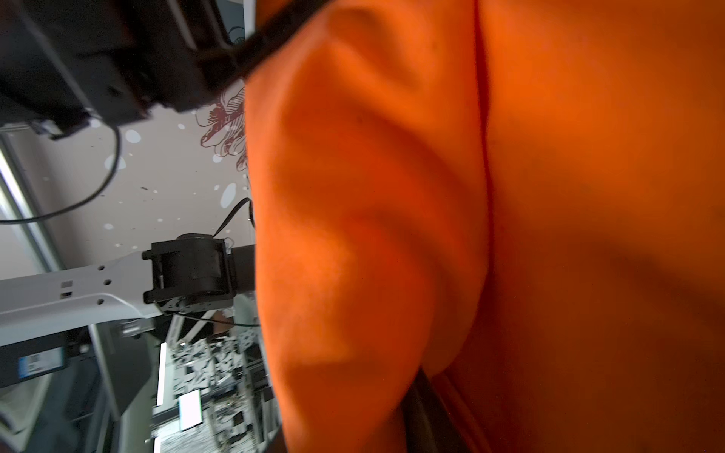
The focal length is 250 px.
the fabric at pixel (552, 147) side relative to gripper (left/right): right
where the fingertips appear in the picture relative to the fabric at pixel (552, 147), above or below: below
